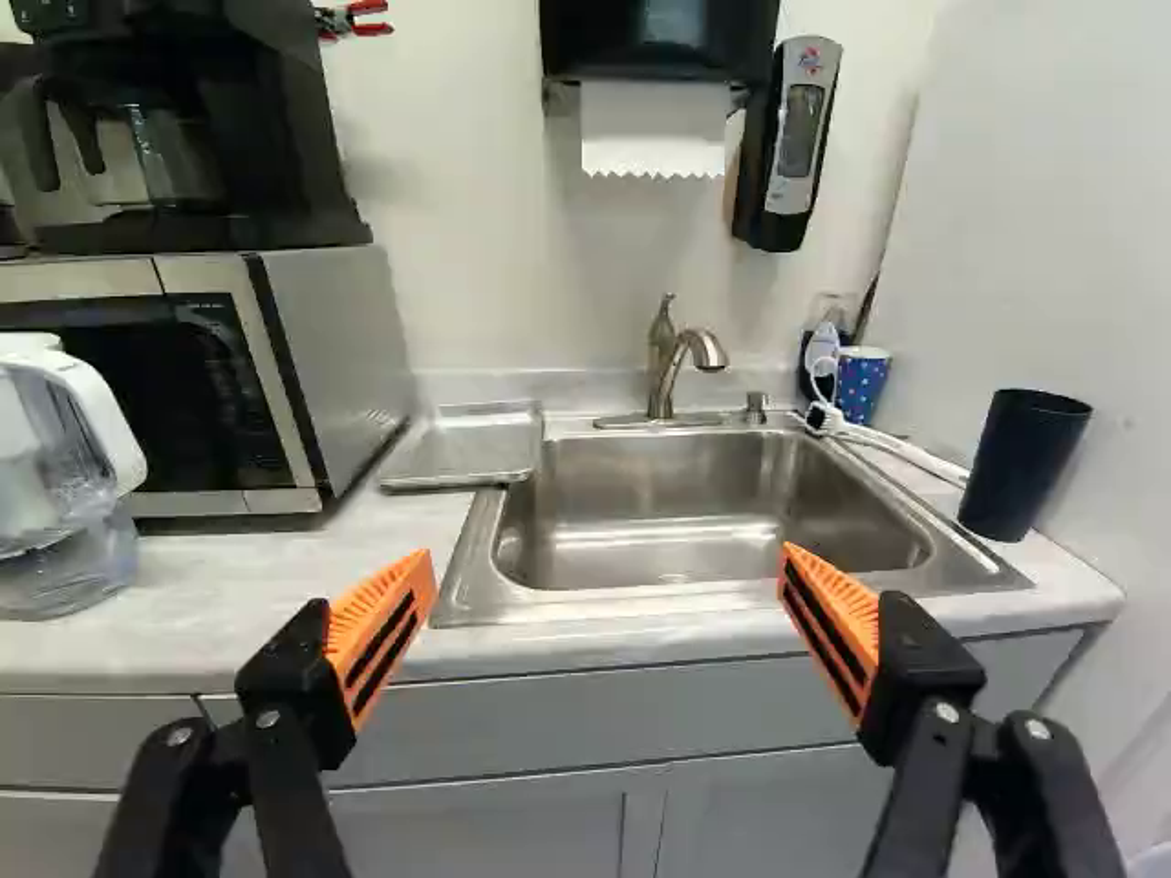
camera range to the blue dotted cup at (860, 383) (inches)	31.1
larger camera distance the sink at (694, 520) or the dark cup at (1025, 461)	sink
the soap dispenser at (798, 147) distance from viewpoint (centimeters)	69.5
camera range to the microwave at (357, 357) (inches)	24.7
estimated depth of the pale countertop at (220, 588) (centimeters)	45.9
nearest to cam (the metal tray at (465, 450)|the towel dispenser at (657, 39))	towel dispenser
